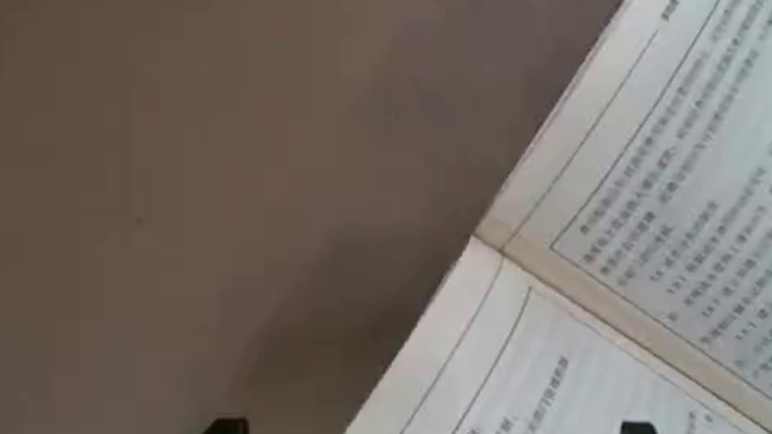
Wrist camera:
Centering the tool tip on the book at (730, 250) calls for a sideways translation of 8.9 centimetres right.
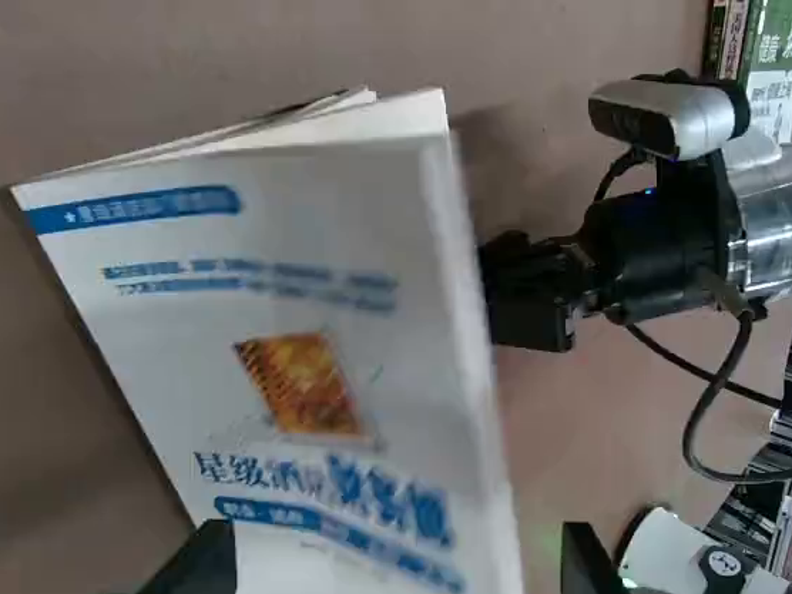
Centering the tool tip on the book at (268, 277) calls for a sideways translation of 4.5 centimetres left.
